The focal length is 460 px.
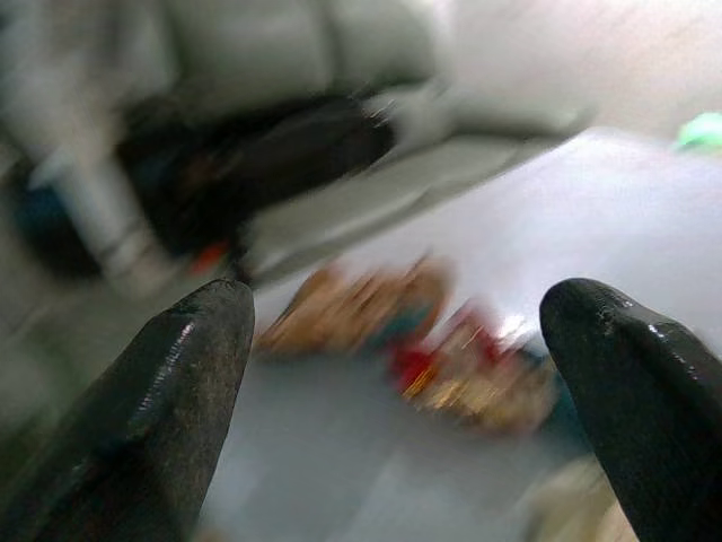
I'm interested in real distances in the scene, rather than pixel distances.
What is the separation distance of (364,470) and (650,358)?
0.188 metres

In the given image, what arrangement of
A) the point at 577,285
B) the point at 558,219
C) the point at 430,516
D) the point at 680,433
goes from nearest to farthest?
1. the point at 680,433
2. the point at 577,285
3. the point at 430,516
4. the point at 558,219

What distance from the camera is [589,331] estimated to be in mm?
83

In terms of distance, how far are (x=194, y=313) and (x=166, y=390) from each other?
18 mm

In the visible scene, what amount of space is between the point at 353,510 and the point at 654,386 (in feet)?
0.591

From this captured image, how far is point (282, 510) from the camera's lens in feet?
0.688

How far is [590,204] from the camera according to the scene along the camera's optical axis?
20.17 inches

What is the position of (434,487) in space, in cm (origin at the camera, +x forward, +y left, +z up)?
(21.8, -3.6, -10.9)

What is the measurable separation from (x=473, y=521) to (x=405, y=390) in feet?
0.253

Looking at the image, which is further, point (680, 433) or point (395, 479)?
point (395, 479)

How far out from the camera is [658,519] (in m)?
0.067

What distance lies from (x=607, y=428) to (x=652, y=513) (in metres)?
0.014

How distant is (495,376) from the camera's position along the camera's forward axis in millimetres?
233

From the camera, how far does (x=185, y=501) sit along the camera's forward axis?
0.215ft

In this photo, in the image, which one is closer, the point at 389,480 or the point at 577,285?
the point at 577,285

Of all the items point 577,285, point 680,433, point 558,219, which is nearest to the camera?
point 680,433

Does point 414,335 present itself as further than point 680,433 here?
Yes

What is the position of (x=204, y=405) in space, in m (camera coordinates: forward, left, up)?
(0.070, 0.024, -0.022)

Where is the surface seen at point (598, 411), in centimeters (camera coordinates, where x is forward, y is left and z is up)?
(8.1, -4.3, -2.7)

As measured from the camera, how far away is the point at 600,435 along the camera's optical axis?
0.081m

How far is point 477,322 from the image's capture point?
0.254 metres

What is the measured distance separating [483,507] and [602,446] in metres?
0.153

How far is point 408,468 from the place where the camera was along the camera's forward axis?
0.745ft
